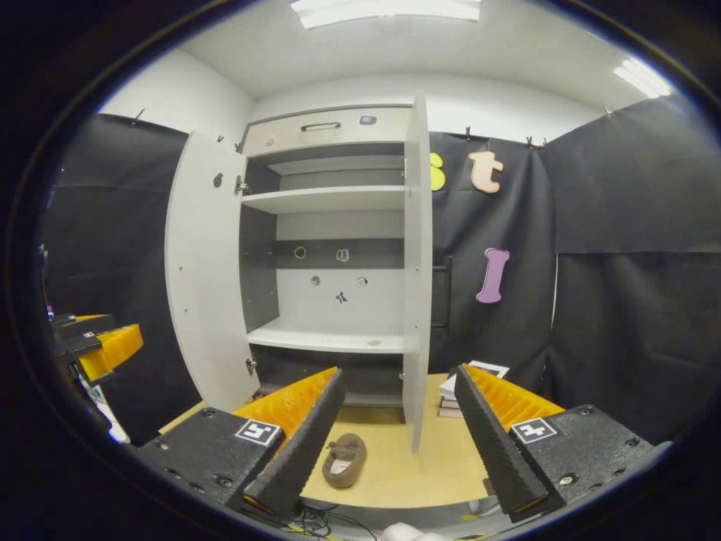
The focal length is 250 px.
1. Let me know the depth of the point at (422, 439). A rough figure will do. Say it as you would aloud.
fifty-two centimetres
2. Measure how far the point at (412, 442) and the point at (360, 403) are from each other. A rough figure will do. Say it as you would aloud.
twenty-six centimetres
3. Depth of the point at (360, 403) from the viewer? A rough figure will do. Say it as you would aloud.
fifty-eight centimetres
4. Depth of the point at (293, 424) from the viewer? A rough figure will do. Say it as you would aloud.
eight centimetres
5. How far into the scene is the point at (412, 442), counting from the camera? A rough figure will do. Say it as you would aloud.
thirty-five centimetres
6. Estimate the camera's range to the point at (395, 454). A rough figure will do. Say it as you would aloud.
forty-six centimetres
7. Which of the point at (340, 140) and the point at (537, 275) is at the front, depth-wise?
the point at (340, 140)
